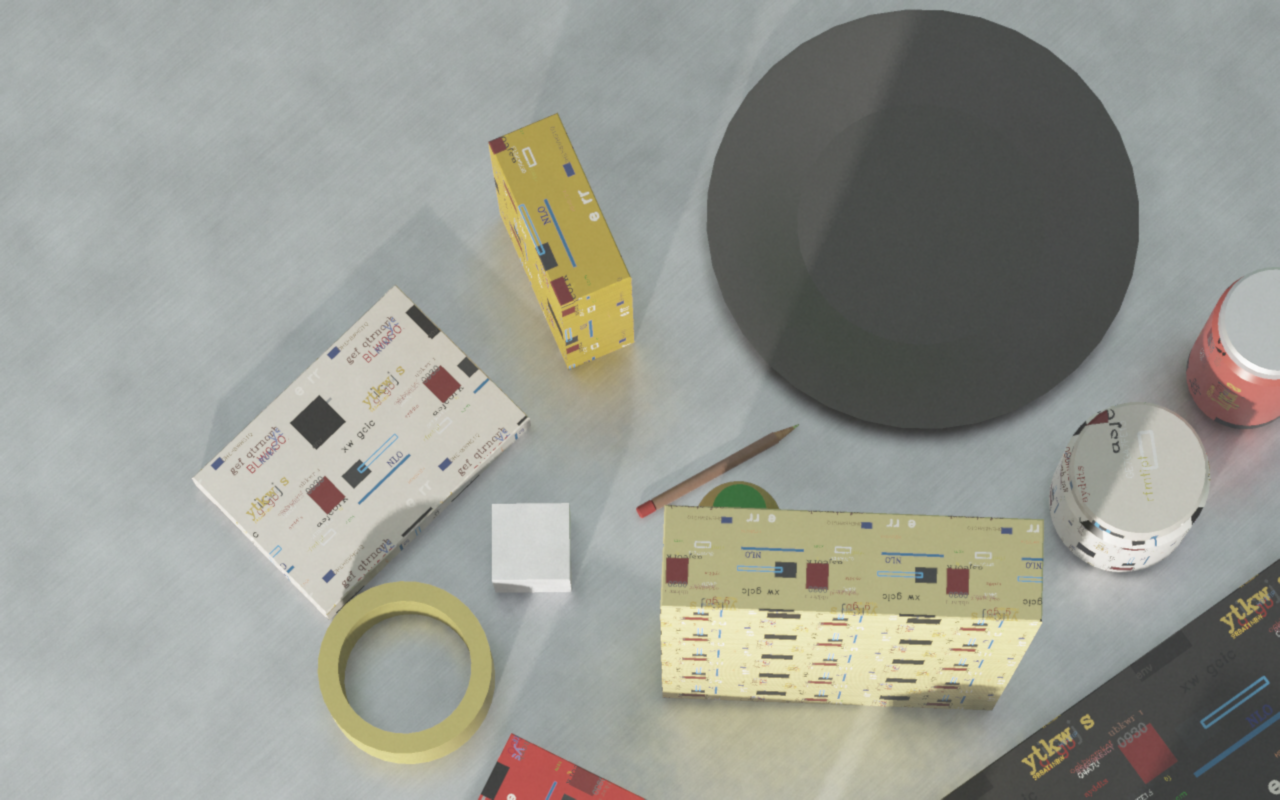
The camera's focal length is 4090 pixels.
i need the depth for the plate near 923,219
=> 2.42 metres.
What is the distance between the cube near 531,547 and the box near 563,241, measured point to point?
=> 0.19 metres.
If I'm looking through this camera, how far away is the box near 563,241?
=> 2.26 metres.
